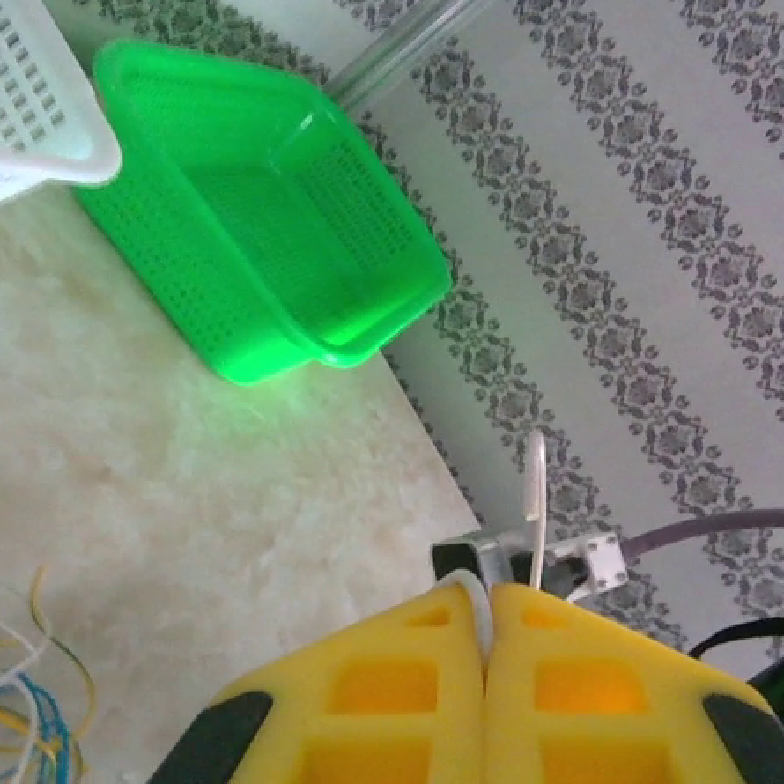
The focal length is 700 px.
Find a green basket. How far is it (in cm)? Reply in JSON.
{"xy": [254, 212], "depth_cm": 66.8}
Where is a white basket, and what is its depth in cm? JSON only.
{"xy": [16, 122], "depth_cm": 35.3}
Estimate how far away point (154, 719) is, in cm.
33.0
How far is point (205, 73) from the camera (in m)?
0.536
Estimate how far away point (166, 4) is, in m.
0.598
